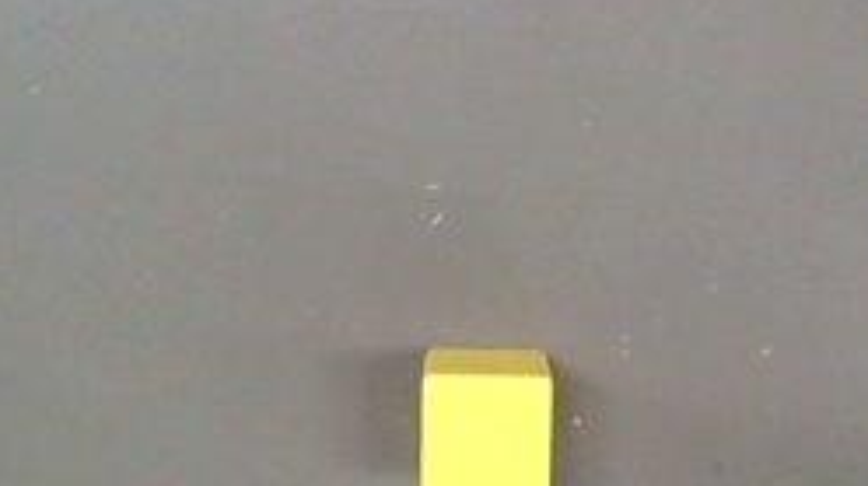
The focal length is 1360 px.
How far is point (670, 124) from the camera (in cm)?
55.6
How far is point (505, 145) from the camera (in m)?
0.556
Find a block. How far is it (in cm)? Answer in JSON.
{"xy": [488, 400], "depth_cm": 51.4}
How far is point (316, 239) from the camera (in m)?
0.558
